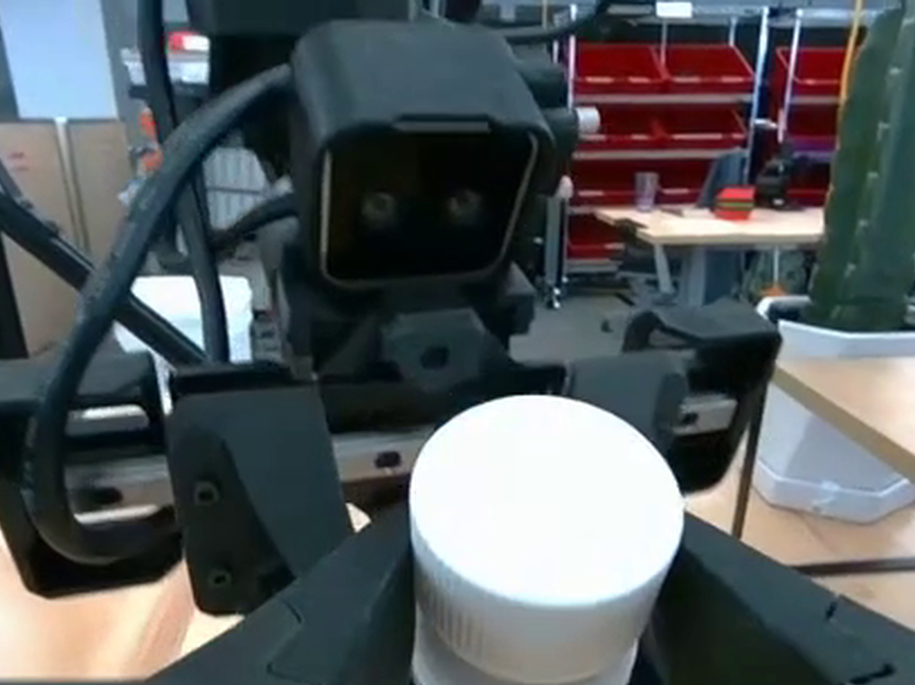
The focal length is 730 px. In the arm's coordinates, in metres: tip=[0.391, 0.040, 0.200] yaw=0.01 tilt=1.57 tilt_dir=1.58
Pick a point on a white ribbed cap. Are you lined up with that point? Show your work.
White ribbed cap: at (545, 501)
Going straight down, the gripper lands at: (525, 534)
Offset right in the picture ≈ 0.001 m
Offset up in the picture ≈ -0.015 m (measured parallel to the ground, though from here the point appears above the landing spot)
Picture right, in the arm's axes = (cos(yaw), sin(yaw)) = (cos(0.01), sin(0.01)) = (1.000, 0.010)
Picture up, in the arm's axes = (-sin(yaw), cos(yaw)) = (-0.010, 1.000)
Move = offset right * picture right + offset up * picture up = 0.001 * (1.000, 0.010) + (-0.015) * (-0.010, 1.000) = (0.001, -0.015) m
Target = tip + move = (0.391, 0.040) + (0.001, -0.015) = (0.392, 0.025) m
Distance to move = sqrt(0.001^2 + (-0.015)^2) = 0.015 m
Lined up (within 0.02 m)? 0.015 < 0.02, so yes
